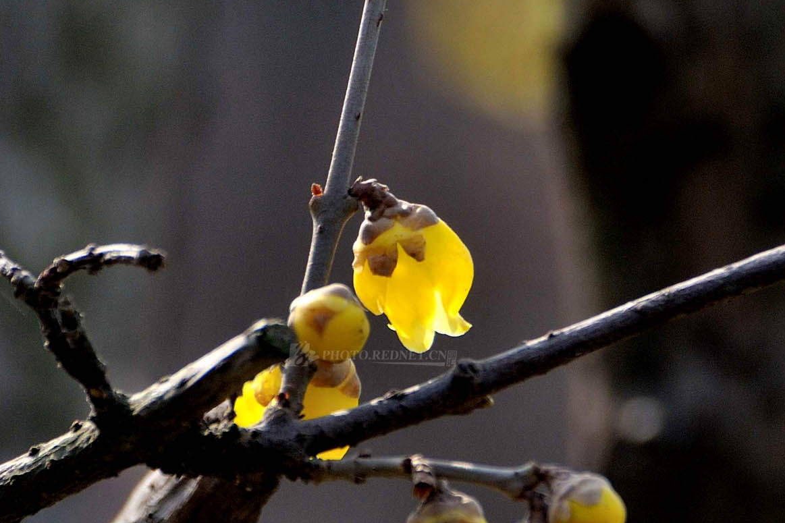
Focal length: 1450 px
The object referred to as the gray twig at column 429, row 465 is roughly 0.028 metres long.
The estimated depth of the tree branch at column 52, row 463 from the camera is 0.161 metres.
